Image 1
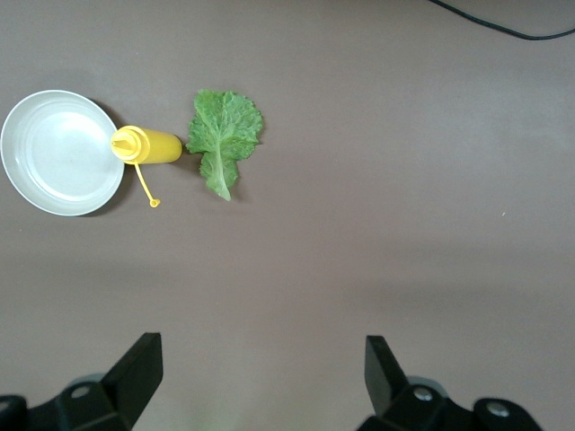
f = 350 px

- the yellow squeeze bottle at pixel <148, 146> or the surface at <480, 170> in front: The yellow squeeze bottle at pixel <148, 146>.
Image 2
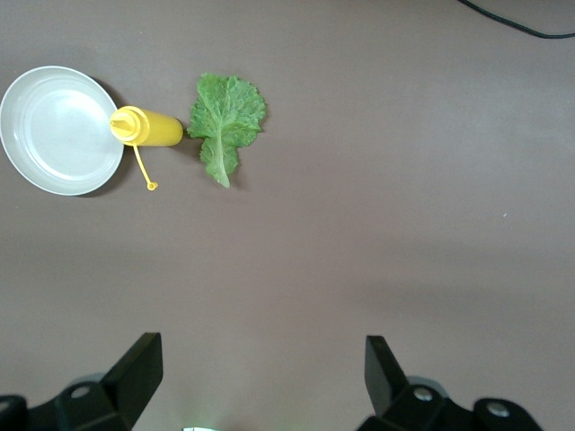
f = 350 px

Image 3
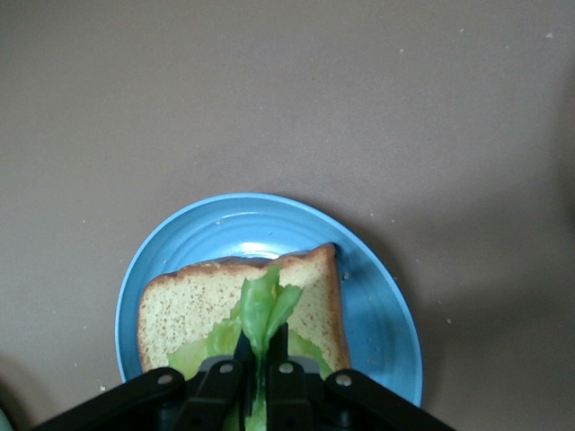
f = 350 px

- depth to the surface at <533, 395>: 7.5 inches.
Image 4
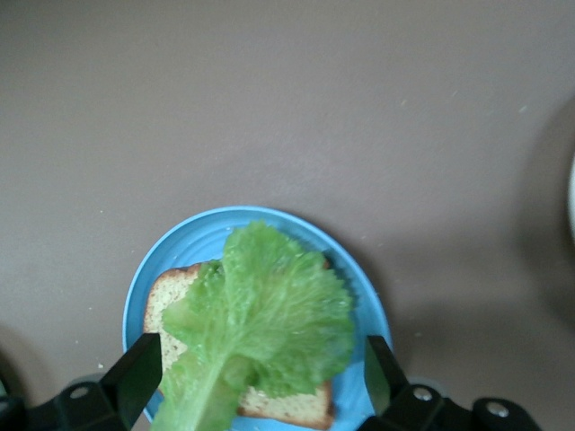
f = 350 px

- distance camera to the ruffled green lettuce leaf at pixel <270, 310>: 8.5 inches.
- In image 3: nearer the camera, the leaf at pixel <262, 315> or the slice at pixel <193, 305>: The leaf.
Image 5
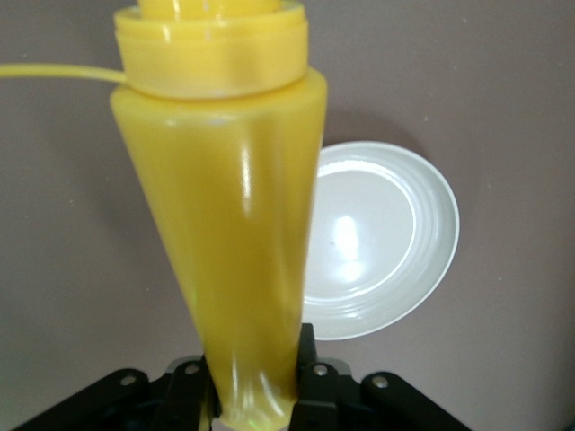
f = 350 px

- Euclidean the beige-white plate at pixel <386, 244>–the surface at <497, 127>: 5.5 inches.
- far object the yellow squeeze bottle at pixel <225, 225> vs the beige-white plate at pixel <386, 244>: The beige-white plate.
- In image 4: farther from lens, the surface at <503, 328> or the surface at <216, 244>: The surface at <216, 244>.
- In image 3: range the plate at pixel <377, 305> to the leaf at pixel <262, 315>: 3.2 inches.
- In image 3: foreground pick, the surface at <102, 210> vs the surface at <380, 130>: The surface at <380, 130>.
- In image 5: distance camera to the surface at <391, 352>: 16.0 inches.
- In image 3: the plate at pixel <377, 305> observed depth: 7.8 inches.
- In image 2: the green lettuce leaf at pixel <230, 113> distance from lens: 21.1 inches.
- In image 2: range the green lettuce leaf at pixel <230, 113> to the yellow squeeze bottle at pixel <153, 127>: 5.1 inches.
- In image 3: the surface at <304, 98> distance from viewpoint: 8.6 inches.
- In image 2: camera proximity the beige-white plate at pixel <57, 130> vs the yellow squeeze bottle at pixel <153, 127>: The yellow squeeze bottle.
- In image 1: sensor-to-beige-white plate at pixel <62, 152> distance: 22.4 inches.
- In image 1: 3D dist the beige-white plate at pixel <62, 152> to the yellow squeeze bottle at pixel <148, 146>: 9.3 inches.
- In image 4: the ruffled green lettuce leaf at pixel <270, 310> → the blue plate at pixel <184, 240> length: 3.7 inches.
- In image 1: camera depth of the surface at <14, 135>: 21.8 inches.
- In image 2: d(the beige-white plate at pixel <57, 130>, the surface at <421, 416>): 25.7 inches.
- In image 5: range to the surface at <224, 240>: 3.2 inches.
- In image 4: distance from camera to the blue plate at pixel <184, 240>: 10.4 inches.
